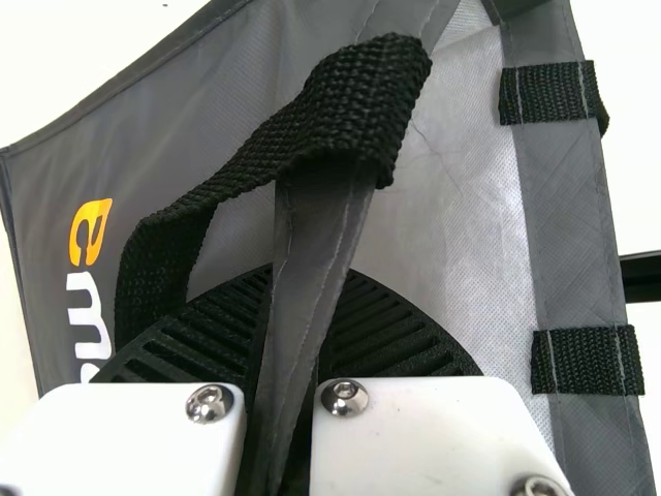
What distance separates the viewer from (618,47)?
0.323 metres

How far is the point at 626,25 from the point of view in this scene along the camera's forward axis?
1.038ft

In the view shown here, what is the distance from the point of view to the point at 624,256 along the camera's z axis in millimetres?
352

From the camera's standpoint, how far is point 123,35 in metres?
0.449

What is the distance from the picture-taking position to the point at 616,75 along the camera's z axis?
0.329 meters

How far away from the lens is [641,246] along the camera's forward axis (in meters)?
0.342

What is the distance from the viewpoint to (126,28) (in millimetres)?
452

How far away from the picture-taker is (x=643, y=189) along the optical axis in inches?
13.10
